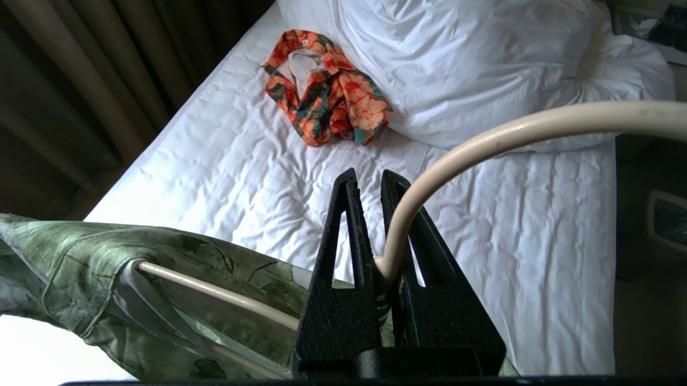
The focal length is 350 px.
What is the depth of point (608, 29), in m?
1.014
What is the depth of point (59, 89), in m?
1.379
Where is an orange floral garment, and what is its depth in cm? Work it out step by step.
Pixel: (327, 88)
Opposite edges: (291, 123), (351, 63)
Size in pixels = sqrt((351 - 291)**2 + (123 - 63)**2) = 85 px
Physical size ~ 22.8 cm
Depth = focal length * physical size / size in pixels = 350 * 22.8 / 85 = 93.9 cm
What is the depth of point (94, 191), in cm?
158.0
